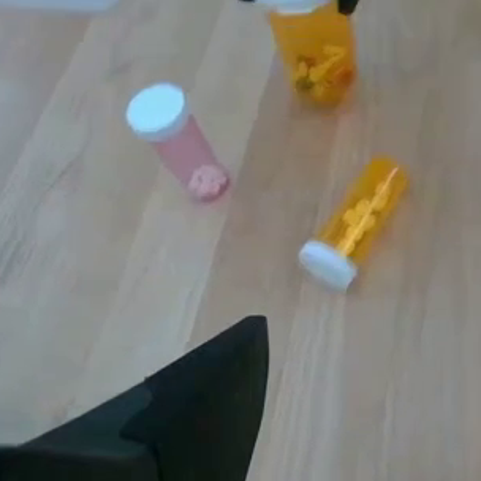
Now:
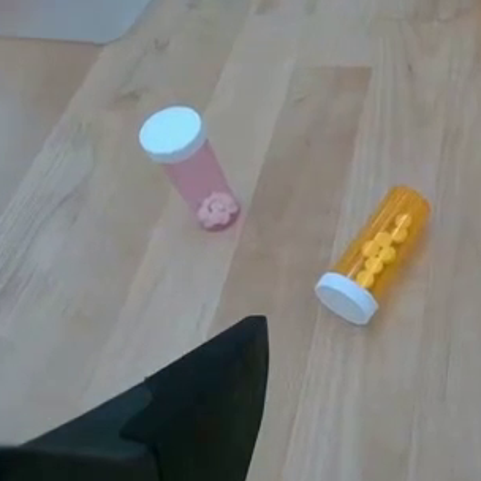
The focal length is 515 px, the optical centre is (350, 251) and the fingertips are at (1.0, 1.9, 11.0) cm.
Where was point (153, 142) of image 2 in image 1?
[140, 121]
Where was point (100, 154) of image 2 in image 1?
[95, 126]
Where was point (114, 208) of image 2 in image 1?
[112, 178]
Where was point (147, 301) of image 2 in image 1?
[144, 271]
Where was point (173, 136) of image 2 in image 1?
[157, 115]
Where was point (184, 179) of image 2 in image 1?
[170, 155]
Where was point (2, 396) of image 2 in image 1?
[15, 361]
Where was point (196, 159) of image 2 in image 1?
[181, 136]
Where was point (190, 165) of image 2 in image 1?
[175, 142]
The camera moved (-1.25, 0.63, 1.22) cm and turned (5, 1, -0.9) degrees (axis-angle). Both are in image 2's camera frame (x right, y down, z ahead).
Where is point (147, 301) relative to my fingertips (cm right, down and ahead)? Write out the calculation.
Same point in image 1: (144, 271)
Lens distortion: small
With the camera's turn undone = (144, 271) rotated by (-5, -1, 0.9) degrees = (131, 313)
Disparity in x = 131 - 147 = -16 px
Pixels from centre = 131 - 350 = -219 px
Depth = (focal length * move right - pixels from centre * move ahead) / disparity = (515 * (-1.25) - (-219) * 1.22) / (-16) = (-643.75 - (-267.18)) / (-16) = -376.57 / (-16) = 23.5 cm
Right of the camera = (x - centre x) * depth / focal length = (147 - 350) * 23.5 / 515 = -9.3 cm
Down from the camera = (y - centre y) * depth / focal length = (301 - 251) * 23.5 / 515 = 2.3 cm
From the fingertips = (right, down, depth) - fingertips = (-9.3, 2.3, 23.5) - (1.0, 1.9, 11.0) = (-10.3, 0.4, 12.5) cm
Is that point where the fingertips would close? no
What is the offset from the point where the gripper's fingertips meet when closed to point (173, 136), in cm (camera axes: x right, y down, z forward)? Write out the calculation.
Same point in image 1: (157, 115)
Lens distortion: small
With the camera's turn undone = (157, 115) rotated by (-5, -1, 0.9) degrees = (152, 158)
Disparity in y = 158 - 136 = 22 px
Pixels from centre = 158 - 251 = -93 px
Depth = (focal length * move down - pixels from centre * move ahead) / disparity = (515 * 0.63 - (-93) * 1.22) / 22 = (324.45 - (-113.46)) / 22 = 437.91 / 22 = 19.9 cm
Right of the camera = (x - centre x) * depth / focal length = (173 - 350) * 19.9 / 515 = -6.8 cm
Down from the camera = (y - centre y) * depth / focal length = (136 - 251) * 19.9 / 515 = -4.4 cm
From the fingertips = (right, down, depth) - fingertips = (-6.8, -4.4, 19.9) - (1.0, 1.9, 11.0) = (-7.8, -6.3, 8.9) cm
Is that point where the fingertips would close? no
